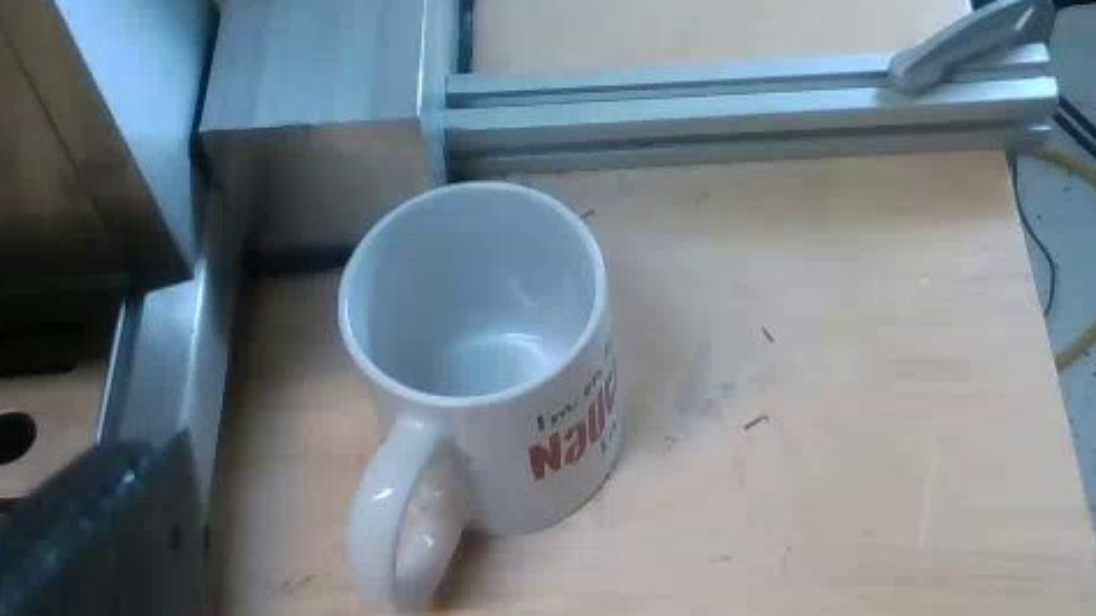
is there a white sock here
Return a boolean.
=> False
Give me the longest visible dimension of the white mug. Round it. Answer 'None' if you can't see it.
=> Approx. 12 centimetres
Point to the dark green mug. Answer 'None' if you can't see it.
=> None
